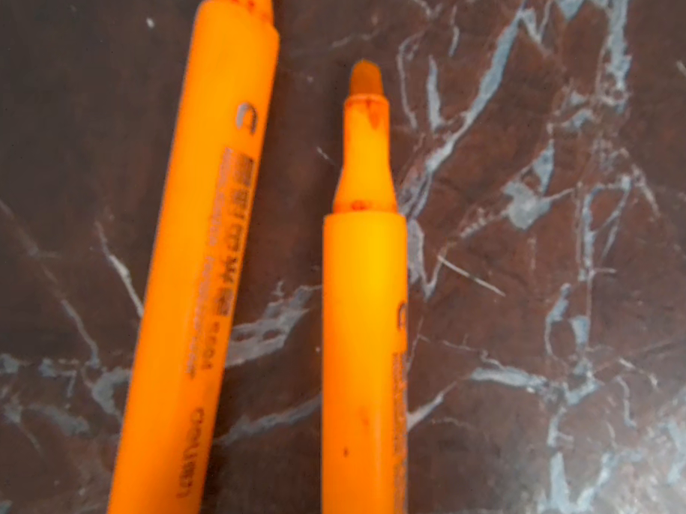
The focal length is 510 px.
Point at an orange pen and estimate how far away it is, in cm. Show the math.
Location: (198, 258)
Edge pixels: (158, 232), (243, 247)
Span in the image = sqrt((243 - 158)**2 + (247 - 232)**2) = 86 px
Physical span ~ 1.5 cm
Distance from the camera = focal length * physical span / span in the image = 510 * 1.5 / 86 = 8.9 cm
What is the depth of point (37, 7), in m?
0.10
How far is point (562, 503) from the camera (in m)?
0.10
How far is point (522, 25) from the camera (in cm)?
9.8
